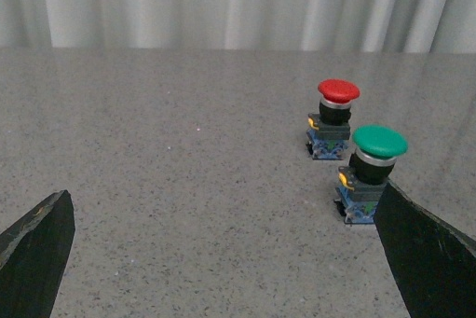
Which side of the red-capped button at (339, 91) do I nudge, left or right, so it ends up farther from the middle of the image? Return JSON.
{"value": "left"}

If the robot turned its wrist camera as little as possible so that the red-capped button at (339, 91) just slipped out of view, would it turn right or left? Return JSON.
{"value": "left"}

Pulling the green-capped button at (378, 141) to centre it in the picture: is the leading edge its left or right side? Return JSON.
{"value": "left"}

